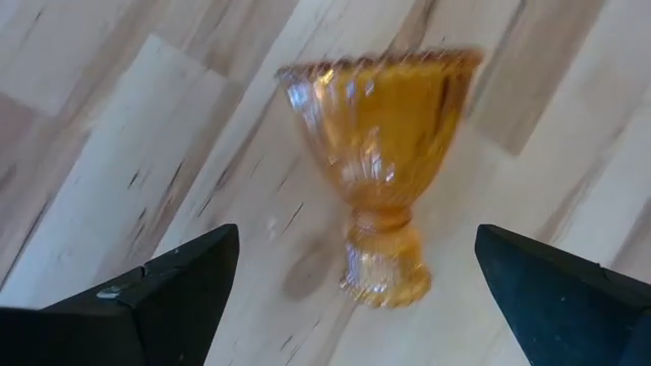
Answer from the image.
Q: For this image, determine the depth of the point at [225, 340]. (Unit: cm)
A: The depth is 15.2 centimeters.
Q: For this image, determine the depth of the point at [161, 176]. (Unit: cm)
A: The depth is 14.0 centimeters.
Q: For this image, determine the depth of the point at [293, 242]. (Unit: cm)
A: The depth is 15.3 centimeters.
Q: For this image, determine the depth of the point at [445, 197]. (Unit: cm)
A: The depth is 16.5 centimeters.
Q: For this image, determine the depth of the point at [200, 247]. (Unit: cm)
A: The depth is 8.4 centimeters.
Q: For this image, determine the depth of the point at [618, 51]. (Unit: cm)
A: The depth is 17.6 centimeters.
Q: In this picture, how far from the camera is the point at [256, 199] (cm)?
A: It's roughly 14.8 centimeters from the lens.
